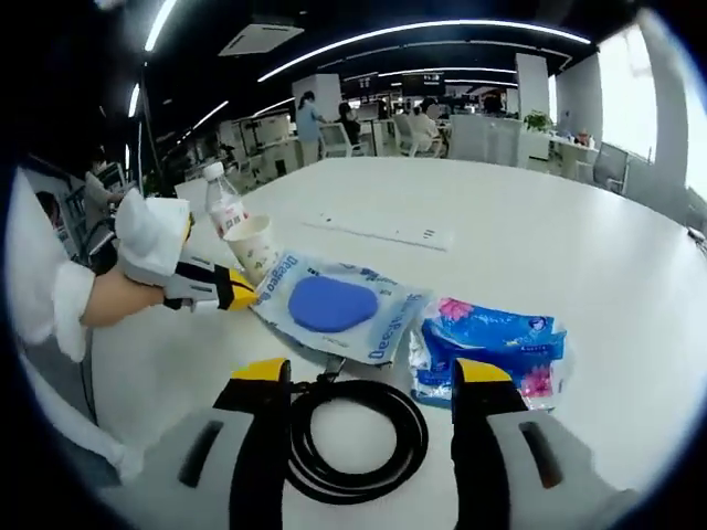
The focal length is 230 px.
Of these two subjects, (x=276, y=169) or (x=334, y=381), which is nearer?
(x=334, y=381)

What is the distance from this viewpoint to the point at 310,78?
4.080 metres

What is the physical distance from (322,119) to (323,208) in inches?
130.96

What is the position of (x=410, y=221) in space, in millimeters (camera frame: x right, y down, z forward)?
(78, -63, 402)

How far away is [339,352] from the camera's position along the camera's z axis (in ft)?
0.613

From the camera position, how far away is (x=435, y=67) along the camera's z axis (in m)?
3.865

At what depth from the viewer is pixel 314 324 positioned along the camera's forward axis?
0.729 feet

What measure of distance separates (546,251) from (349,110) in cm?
317.1

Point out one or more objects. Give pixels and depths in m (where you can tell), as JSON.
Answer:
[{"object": "white power strip", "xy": [382, 230], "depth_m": 0.389}, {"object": "tissue pack", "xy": [492, 349], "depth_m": 0.157}, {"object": "package", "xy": [331, 304], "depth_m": 0.243}, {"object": "cup", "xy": [256, 248], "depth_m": 0.271}, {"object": "cable", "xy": [354, 442]}]

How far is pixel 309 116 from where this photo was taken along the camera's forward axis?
3.057 m

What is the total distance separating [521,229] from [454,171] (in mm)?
375

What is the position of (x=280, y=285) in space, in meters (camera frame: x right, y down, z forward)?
(-0.113, 0.037, 0.292)

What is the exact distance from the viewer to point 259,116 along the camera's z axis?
4155 mm

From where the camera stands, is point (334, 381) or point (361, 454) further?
point (334, 381)

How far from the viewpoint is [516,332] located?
18.3 cm

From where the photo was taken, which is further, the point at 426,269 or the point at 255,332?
the point at 426,269

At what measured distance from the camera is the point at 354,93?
2.994m

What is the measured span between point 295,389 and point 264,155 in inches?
208.13
